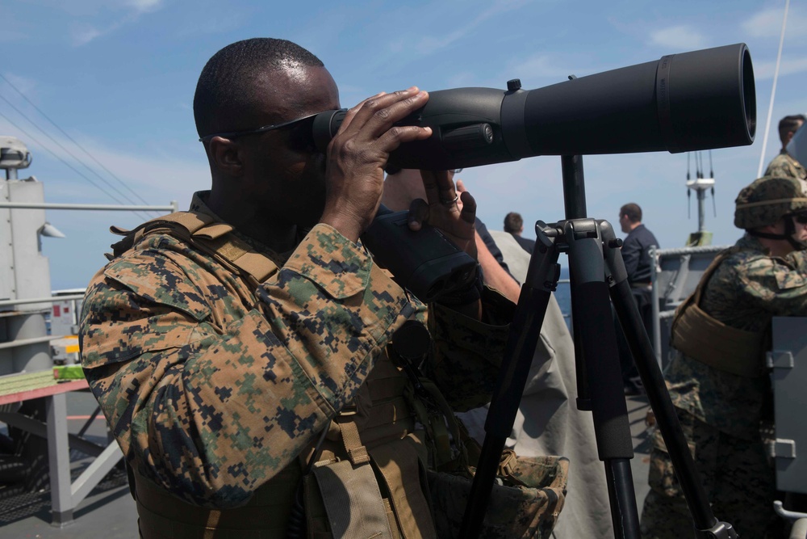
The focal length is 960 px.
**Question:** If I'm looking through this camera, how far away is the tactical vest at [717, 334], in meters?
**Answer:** It's about 1.994 m away.

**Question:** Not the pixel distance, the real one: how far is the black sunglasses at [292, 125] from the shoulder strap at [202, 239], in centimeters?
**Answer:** Estimated: 16.3 cm.

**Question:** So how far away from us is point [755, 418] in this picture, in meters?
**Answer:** It's roughly 1.969 m from the lens.

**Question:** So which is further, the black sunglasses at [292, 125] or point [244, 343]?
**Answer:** Looks like the black sunglasses at [292, 125].

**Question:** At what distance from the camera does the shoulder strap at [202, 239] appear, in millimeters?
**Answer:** I'd estimate 1061 mm.

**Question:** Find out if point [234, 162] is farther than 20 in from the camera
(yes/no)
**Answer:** Yes.

